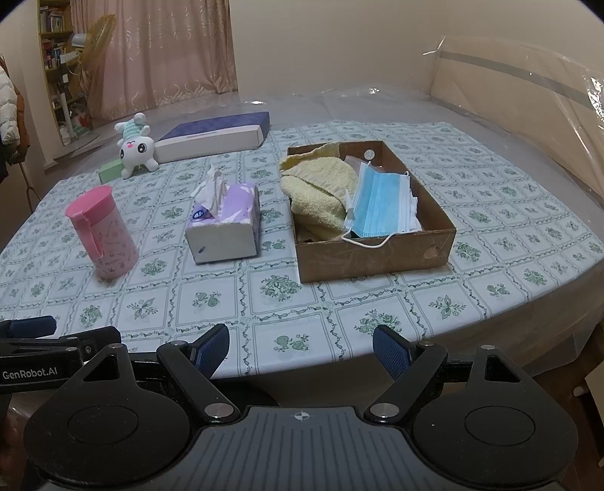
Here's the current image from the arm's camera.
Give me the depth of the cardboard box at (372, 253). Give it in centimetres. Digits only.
35.1

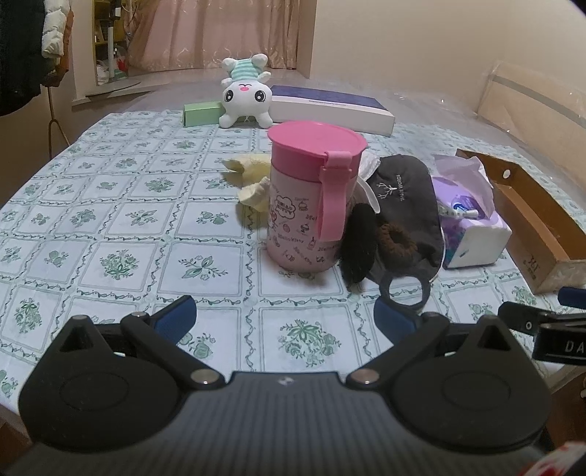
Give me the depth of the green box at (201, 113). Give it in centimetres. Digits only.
62.5

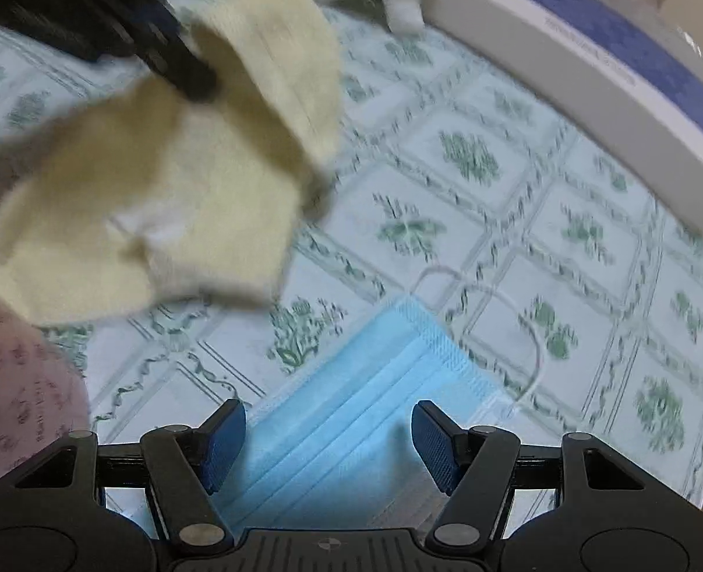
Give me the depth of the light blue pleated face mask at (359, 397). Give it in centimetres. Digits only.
19.2

